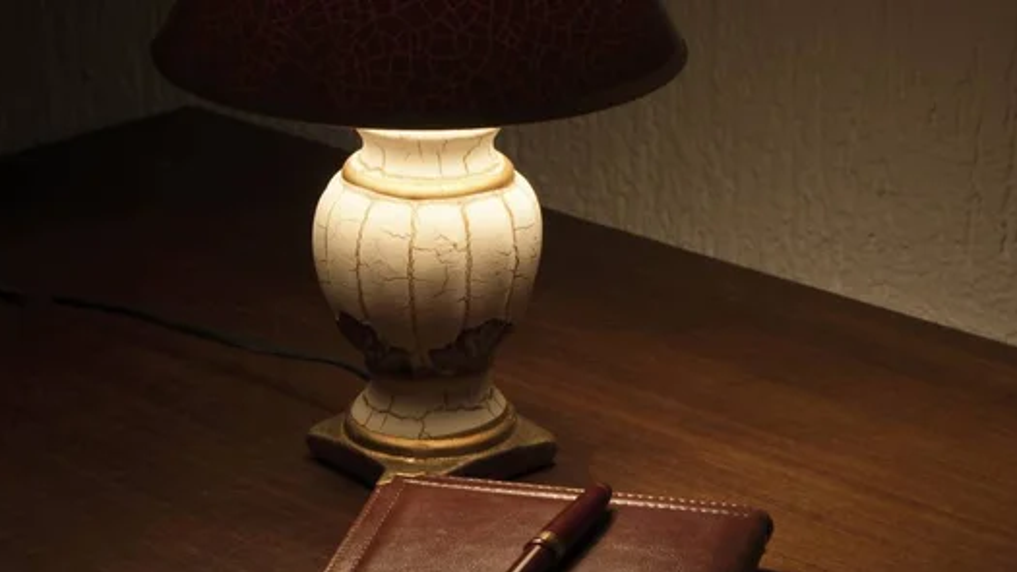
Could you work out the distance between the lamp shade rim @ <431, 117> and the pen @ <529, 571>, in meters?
approx. 0.205m
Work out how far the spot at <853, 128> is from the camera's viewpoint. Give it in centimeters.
approx. 168.1cm
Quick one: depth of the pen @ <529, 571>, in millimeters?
approx. 1272mm
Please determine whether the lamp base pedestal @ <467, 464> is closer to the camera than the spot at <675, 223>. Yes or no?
yes
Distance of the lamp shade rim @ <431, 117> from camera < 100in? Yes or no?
yes
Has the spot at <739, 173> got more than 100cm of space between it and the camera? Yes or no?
yes
